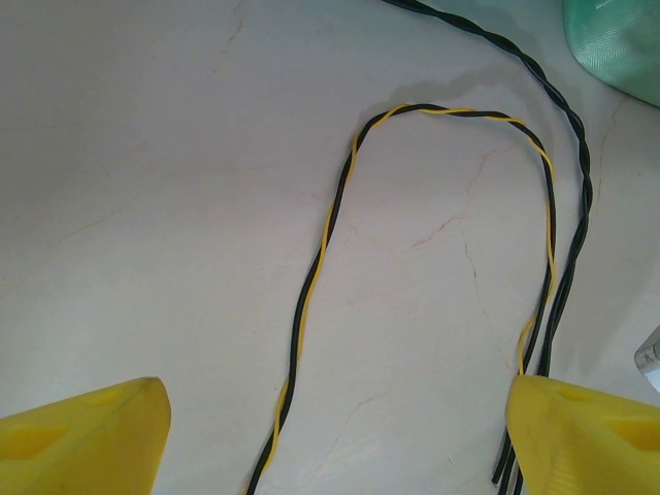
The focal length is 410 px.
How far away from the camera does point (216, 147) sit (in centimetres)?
19.4

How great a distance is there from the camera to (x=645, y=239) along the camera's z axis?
301 millimetres

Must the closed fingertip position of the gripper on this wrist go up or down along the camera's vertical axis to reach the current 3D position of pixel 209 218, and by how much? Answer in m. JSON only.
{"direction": "up", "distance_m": 0.048}

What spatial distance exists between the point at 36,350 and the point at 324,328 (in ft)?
0.393

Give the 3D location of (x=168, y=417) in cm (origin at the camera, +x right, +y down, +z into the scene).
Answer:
(-3.9, 4.1, 9.7)

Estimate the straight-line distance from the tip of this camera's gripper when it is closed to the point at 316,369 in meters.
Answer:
0.105

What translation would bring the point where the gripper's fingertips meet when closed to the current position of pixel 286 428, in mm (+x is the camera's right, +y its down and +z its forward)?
(-22, 49, 92)

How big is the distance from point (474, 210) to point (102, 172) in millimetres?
200

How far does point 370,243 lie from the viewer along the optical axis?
216mm

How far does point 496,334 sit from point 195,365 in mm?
168

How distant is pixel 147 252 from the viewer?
176mm

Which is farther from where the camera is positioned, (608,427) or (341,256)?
(341,256)

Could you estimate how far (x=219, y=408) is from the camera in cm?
17.7

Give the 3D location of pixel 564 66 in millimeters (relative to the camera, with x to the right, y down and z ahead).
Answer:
(174, -134, 298)

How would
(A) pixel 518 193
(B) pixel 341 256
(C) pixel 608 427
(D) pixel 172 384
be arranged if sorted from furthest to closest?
(A) pixel 518 193
(B) pixel 341 256
(D) pixel 172 384
(C) pixel 608 427

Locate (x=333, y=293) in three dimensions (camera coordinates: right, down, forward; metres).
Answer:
(0.001, 0.023, 0.204)

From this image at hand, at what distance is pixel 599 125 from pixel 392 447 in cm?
27.6

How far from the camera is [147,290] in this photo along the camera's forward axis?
174 mm

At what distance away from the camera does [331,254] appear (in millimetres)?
207

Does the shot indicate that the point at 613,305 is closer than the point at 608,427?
No

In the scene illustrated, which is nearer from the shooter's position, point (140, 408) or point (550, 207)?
point (140, 408)

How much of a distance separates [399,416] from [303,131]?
6.12 inches

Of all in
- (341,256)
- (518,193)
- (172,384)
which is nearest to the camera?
(172,384)

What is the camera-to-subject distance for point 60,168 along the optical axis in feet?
0.555

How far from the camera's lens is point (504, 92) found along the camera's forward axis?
27.1cm

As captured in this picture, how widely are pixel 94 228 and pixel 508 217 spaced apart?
0.229m

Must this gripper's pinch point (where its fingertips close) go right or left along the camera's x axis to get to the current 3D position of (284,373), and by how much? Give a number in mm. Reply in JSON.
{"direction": "left", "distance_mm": 23}
